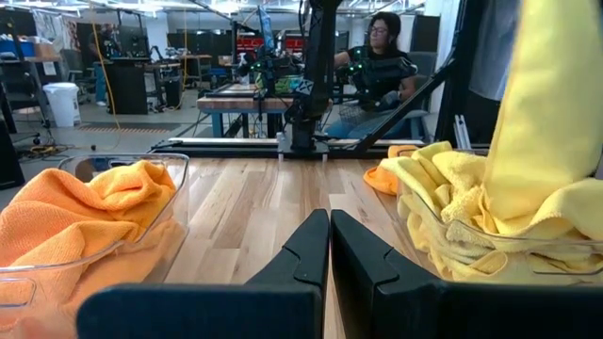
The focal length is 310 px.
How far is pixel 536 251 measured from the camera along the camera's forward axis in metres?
0.257

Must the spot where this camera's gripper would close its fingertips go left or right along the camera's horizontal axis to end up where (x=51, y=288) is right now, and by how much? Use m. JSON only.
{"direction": "left", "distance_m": 0.198}

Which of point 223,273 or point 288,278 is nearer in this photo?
point 288,278

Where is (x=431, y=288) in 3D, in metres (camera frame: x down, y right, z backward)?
(0.016, 0.017, -0.041)

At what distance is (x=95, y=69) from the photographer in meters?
4.105

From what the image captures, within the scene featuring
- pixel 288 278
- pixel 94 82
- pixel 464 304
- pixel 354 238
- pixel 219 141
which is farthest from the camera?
pixel 94 82

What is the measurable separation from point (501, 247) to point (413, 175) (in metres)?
0.131

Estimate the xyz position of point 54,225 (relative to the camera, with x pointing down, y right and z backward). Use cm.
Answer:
(5.0, -23.4, -28.3)

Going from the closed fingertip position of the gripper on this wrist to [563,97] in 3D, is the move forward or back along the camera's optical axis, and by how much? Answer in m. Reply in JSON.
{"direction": "forward", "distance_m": 0.131}

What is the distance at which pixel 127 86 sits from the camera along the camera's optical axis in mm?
4216

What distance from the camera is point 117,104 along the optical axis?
428.0 cm

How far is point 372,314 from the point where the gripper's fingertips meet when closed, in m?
0.048

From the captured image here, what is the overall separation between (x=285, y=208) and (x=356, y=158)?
1.024ft

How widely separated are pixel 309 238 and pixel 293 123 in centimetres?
68.1

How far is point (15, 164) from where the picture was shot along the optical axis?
2.573 metres

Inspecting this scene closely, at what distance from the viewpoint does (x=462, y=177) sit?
1.159ft

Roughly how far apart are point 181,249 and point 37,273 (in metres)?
0.198

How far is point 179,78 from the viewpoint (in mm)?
4367

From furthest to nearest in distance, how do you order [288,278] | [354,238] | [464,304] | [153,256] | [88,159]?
[88,159], [153,256], [354,238], [288,278], [464,304]

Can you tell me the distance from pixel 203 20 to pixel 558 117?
4.615 metres

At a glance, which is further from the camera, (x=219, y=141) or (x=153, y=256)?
(x=219, y=141)

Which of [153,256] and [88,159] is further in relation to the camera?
[88,159]

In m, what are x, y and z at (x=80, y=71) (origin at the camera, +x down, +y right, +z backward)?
(-1.349, -2.969, -4.010)

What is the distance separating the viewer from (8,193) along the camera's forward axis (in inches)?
98.33

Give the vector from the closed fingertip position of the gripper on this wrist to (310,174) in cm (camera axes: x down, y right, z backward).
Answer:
(-1.4, 0.4, -55.7)

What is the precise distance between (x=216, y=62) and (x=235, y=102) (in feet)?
10.248

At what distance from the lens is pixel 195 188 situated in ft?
1.933
